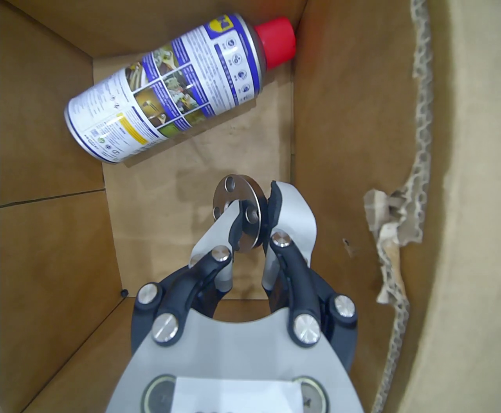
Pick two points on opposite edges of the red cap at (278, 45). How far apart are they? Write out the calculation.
Real size ≈ 3.3 cm
Edge pixels: (271, 20), (284, 62)
Size in pixels = √((284 − 271)² + (62 − 20)²) = 44 px
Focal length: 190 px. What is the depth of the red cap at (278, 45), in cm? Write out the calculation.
Depth = focal length × real size / size in pixels = 190 × 3.3 / 44 = 14.2 cm
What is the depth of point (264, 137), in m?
0.200
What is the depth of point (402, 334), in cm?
6.6
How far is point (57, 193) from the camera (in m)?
0.159
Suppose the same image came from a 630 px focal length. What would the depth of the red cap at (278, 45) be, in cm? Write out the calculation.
Depth = focal length × real size / size in pixels = 630 × 3.3 / 44 = 47.2 cm
